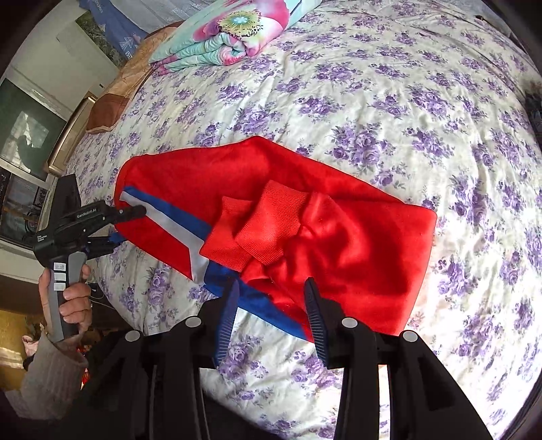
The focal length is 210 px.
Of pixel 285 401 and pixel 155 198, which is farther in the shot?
pixel 155 198

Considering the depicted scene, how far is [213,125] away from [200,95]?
122 mm

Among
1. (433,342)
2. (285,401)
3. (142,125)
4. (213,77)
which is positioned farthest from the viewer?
(142,125)

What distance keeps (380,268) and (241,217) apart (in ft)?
0.478

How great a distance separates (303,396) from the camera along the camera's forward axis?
0.529 feet

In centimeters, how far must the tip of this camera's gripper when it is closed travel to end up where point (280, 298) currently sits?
6.6

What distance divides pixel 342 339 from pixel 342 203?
145mm

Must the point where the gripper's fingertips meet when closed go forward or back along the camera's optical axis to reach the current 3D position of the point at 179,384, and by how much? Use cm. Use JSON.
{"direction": "back", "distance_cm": 8.6}

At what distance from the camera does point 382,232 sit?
0.536 ft

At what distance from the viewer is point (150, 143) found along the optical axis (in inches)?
13.95

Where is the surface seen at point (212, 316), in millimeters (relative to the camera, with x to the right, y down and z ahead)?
(-26, 37, 82)

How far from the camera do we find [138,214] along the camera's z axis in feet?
0.795

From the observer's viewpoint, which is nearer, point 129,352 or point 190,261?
point 129,352

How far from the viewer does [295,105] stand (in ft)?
0.868

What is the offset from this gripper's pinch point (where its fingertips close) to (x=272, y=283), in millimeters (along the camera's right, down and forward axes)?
(-1, 14, 67)

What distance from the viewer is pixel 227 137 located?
0.288 m

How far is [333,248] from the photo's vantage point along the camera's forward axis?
0.586 ft

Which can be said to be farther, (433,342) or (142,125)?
(142,125)

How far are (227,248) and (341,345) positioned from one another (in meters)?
0.164

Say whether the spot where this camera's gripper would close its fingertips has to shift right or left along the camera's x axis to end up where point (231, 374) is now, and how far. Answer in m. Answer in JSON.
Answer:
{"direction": "left", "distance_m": 0.047}

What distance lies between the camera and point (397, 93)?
218 mm

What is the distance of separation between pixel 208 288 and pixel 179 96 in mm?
419

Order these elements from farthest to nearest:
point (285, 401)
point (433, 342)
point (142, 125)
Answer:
point (142, 125) → point (285, 401) → point (433, 342)

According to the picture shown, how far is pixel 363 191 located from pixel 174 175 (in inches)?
9.52

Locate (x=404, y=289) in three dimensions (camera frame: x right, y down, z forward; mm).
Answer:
(108, 48, 140)

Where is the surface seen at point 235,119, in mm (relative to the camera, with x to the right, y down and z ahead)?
(-58, -175, 293)

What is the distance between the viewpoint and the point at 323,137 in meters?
0.239
